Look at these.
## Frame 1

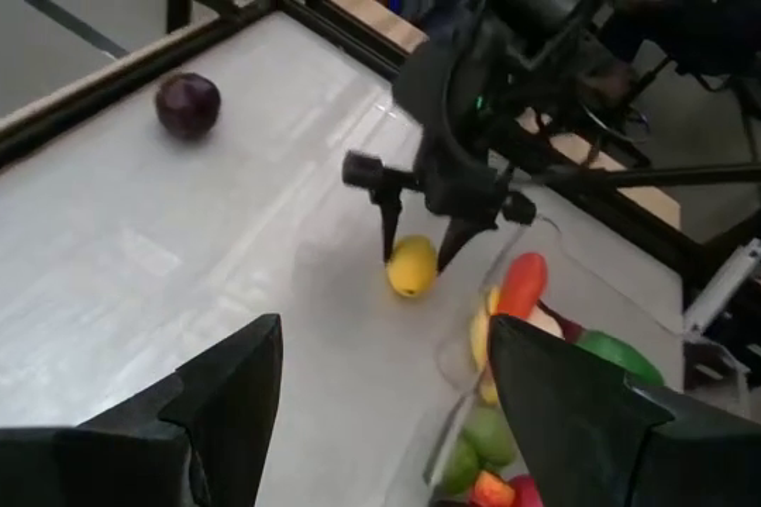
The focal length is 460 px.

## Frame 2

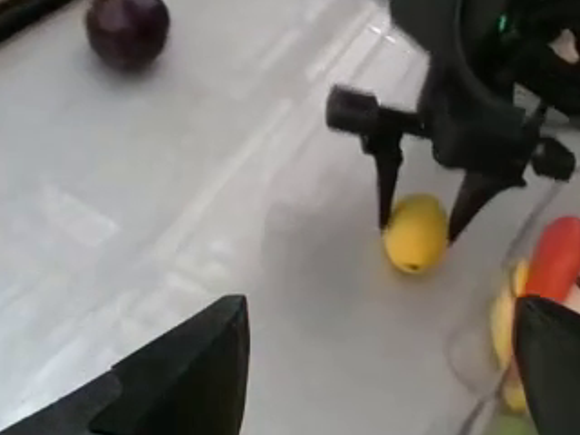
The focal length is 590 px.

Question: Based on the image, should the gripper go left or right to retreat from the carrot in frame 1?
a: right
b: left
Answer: b

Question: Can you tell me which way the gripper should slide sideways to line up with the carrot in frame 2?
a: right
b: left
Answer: a

